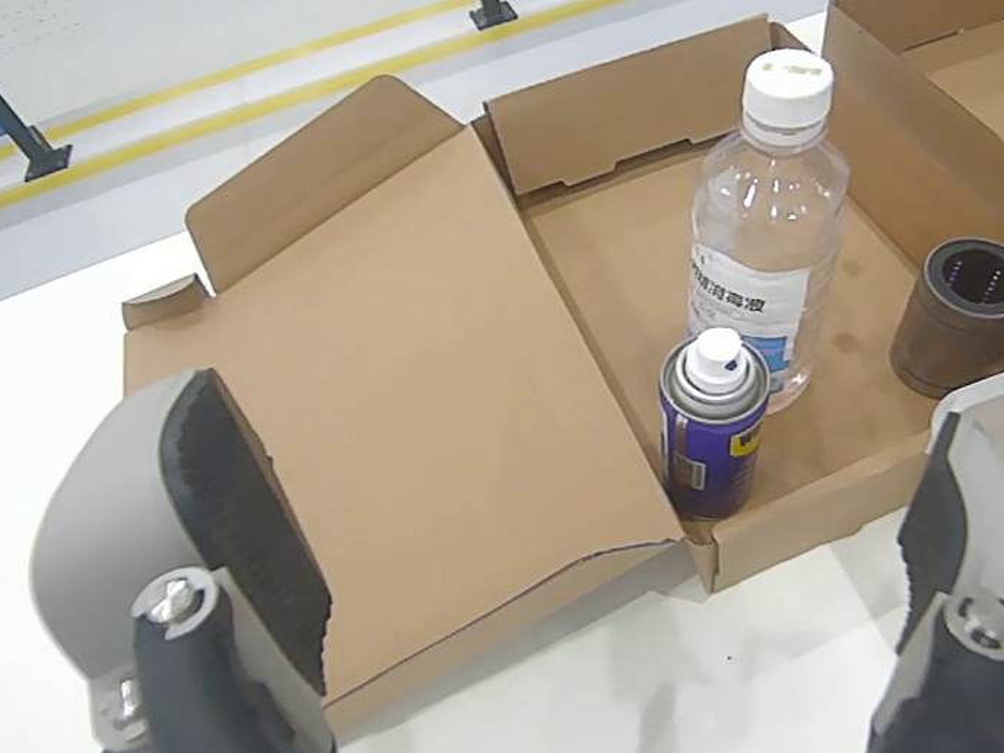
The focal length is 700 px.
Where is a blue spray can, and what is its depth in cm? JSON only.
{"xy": [712, 431], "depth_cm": 27.3}
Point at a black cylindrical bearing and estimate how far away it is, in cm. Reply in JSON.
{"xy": [959, 307], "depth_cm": 31.4}
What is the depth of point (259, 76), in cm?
216.5
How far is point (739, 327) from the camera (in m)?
0.307
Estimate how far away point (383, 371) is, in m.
0.369
